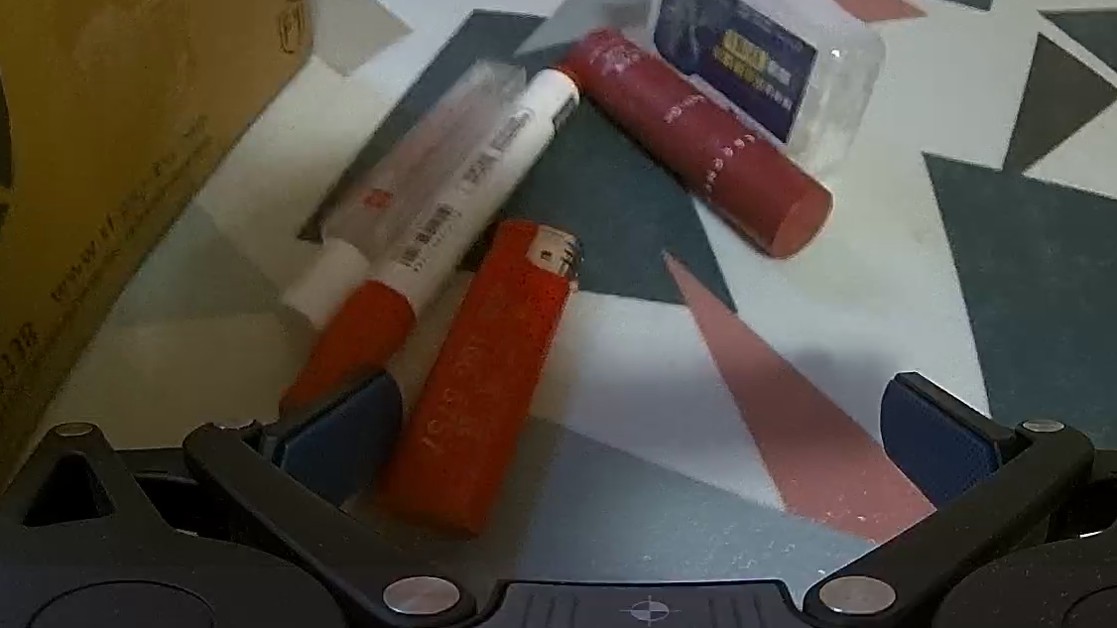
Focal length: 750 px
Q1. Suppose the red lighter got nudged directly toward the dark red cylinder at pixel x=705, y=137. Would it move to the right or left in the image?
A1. right

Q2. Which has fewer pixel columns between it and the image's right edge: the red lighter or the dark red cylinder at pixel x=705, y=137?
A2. the dark red cylinder

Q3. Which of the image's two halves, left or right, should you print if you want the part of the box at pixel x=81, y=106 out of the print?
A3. right

